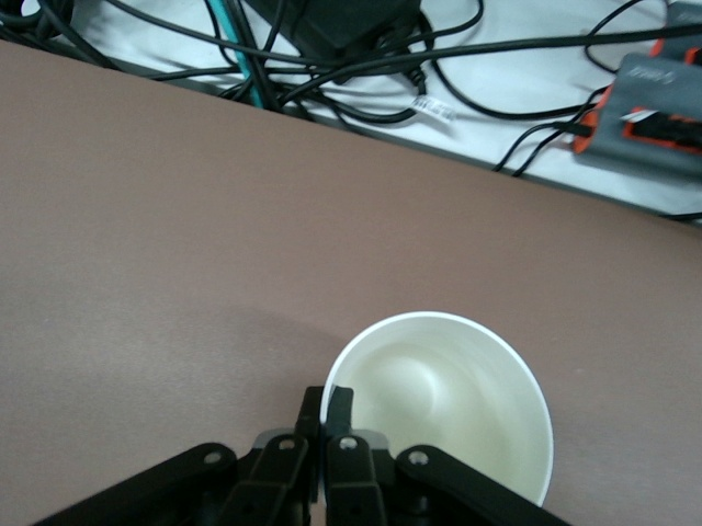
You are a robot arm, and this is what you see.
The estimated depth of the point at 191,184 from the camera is 26.0 centimetres.
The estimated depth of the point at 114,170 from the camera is 25.8 centimetres.
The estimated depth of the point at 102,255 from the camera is 24.3 centimetres.
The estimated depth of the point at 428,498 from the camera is 10.1 centimetres.
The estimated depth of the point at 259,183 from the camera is 26.4 centimetres.
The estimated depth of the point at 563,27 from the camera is 33.4 centimetres.
